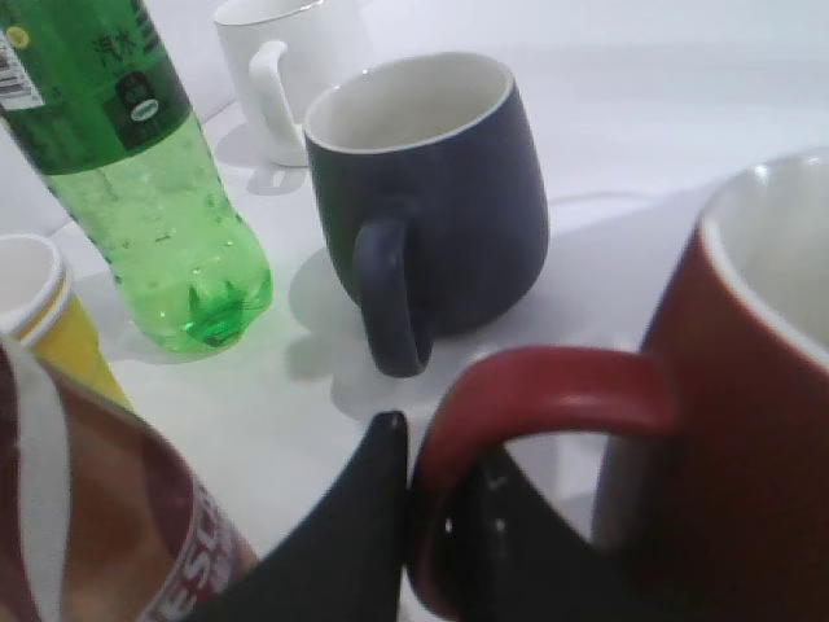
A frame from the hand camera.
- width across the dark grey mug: 0.085 m
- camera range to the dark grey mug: 0.206 m
